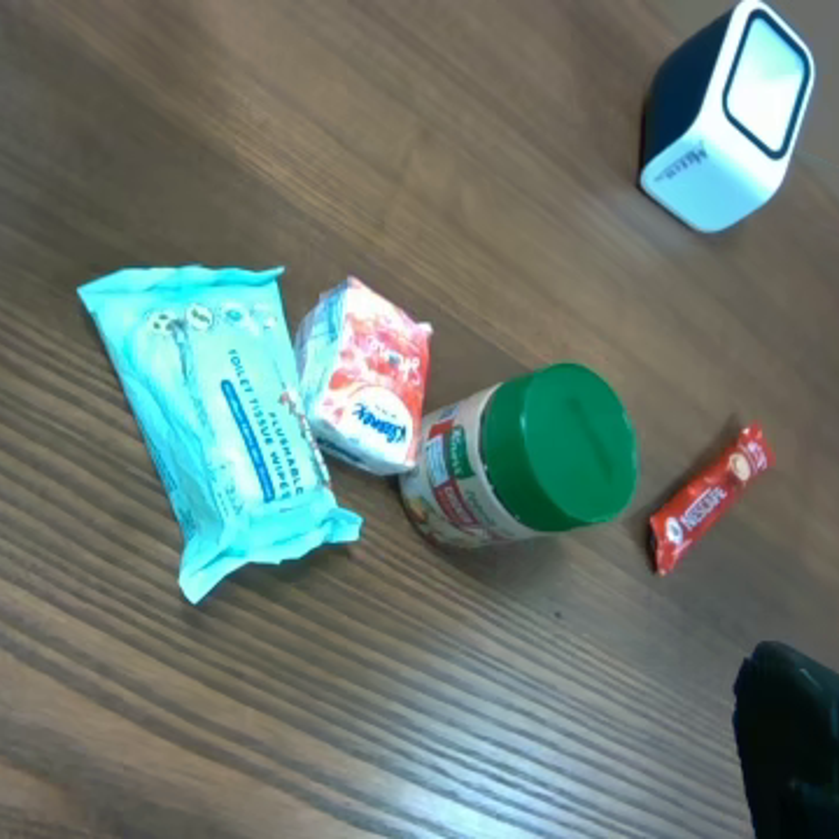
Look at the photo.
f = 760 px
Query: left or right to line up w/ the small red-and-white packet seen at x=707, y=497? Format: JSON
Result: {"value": "right"}
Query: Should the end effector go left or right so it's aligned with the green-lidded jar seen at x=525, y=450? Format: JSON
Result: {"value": "right"}
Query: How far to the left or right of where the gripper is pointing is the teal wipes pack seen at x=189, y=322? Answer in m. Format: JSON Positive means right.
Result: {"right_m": -0.059}
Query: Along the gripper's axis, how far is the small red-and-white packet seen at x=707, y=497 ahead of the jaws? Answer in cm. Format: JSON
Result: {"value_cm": 31.5}
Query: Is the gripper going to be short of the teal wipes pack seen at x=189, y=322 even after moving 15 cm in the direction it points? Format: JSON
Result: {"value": true}
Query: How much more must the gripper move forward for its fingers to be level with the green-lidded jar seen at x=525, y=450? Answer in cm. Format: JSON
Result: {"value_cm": 17.9}
